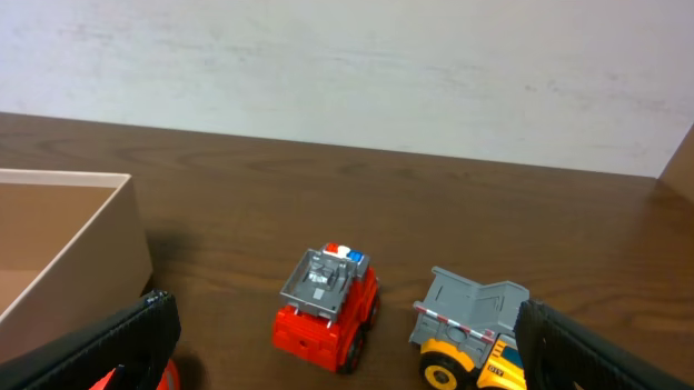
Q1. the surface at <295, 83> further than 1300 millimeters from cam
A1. Nope.

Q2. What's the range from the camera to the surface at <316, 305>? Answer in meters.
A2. I'd estimate 0.219 meters.

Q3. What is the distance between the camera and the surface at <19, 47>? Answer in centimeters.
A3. The camera is 54.4 centimeters from the surface at <19, 47>.

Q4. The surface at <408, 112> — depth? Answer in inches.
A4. 23.0 inches from the camera.

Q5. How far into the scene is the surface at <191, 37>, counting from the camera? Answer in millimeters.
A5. I'd say 527 millimeters.

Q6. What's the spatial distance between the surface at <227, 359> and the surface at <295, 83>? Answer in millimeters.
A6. 418 millimeters

